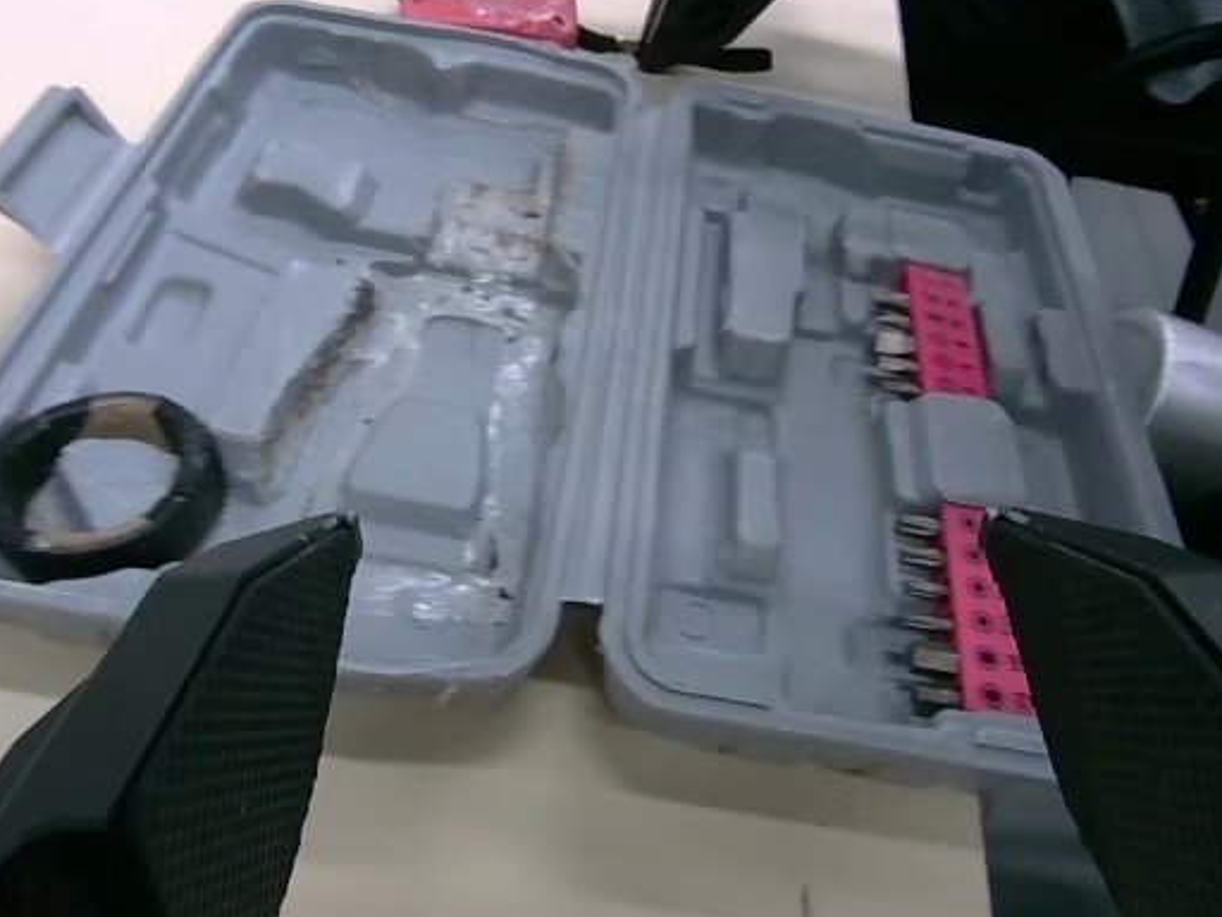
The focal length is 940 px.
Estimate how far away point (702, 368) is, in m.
0.218
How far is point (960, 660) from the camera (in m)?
0.176
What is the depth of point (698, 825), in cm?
16.7
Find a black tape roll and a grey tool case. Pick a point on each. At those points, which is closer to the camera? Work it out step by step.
Black tape roll: pixel (17, 462), depth ~ 18.0 cm
Grey tool case: pixel (490, 297), depth ~ 23.1 cm
Comparison: 18.0 < 23.1
Closer: black tape roll
